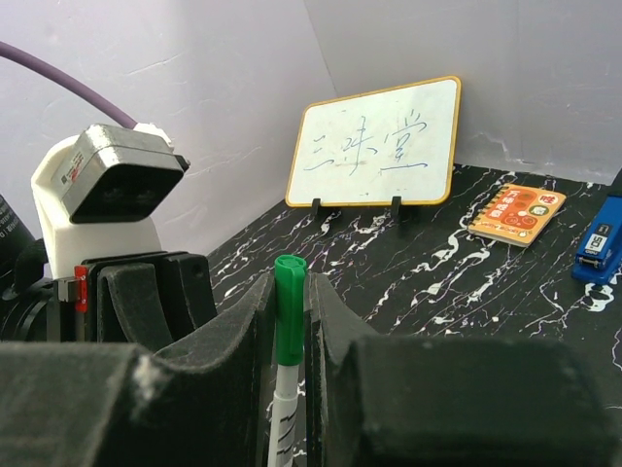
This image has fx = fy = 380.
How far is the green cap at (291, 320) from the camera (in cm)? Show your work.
Physical size ≈ 4.2 cm
Endpoints: (291, 255), (291, 365)
Apparent size = 365 − 255 = 110 px
Distance = focal length × physical size / apparent size = 380 × 4.2 / 110 = 14.5 cm
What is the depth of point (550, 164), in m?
0.546
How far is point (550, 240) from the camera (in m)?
0.444
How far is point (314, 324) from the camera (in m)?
0.092
